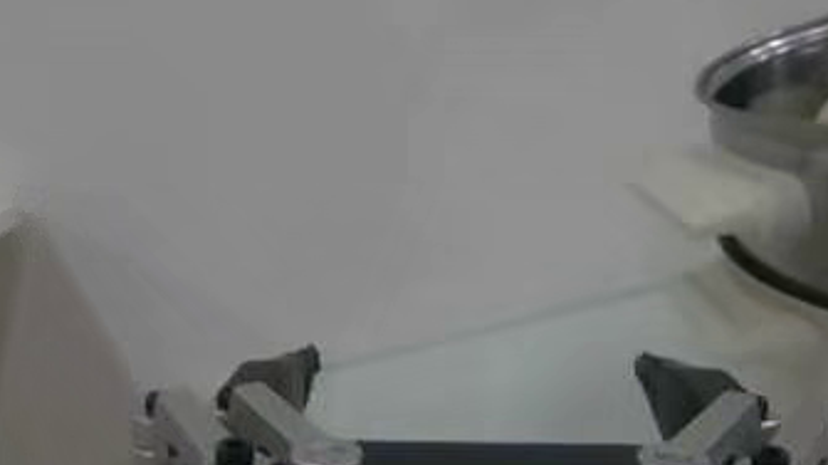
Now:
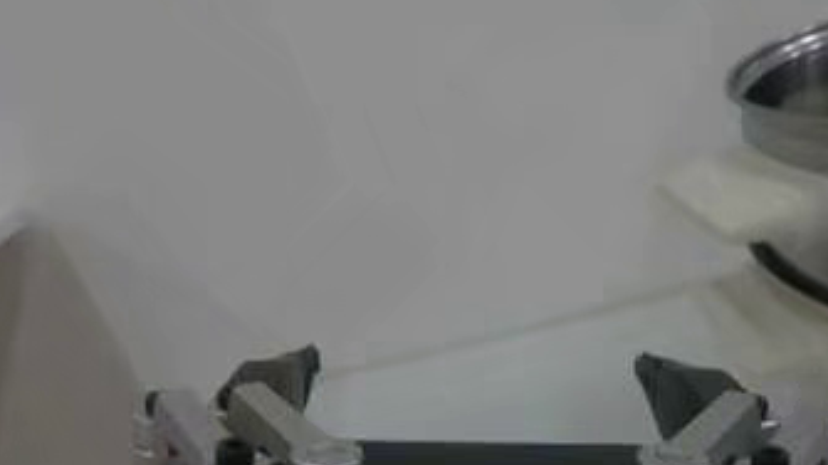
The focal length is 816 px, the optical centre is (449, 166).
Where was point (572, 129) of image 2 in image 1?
[553, 129]
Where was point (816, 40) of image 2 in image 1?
[783, 44]
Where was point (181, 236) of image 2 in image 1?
[172, 234]
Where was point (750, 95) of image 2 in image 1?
[718, 96]
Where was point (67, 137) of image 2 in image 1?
[60, 138]
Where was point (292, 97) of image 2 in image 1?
[281, 99]
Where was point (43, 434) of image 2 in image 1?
[36, 430]
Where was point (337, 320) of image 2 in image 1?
[325, 316]
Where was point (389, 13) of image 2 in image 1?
[375, 17]
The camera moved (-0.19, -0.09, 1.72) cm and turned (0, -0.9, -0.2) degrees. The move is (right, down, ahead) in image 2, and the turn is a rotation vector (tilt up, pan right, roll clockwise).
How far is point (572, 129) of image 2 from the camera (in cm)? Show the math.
In image 1: (553, 129)
Lens distortion: small
Without the rotation = (553, 129) rotated by (0, 0.9, 0.2) degrees = (566, 129)
Parallax in x = 566 - 572 = -6 px, too small to triangulate
Depth ≈ 62.8 cm
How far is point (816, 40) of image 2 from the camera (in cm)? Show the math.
In image 1: (783, 44)
Lens distortion: small
Without the rotation = (783, 44) rotated by (0, 0.9, 0.2) degrees = (798, 44)
Parallax in x = 798 - 816 = -18 px
Pixels from centre = 798 - 449 = 349 px
Depth = (focal length · move right - pixels from centre · move ahead) / parallax = (816 · (-0.19) - 349 · 1.72) / (-18) = (-155.04 - 600.28) / (-18) = -755.32 / (-18) = 42.0 cm
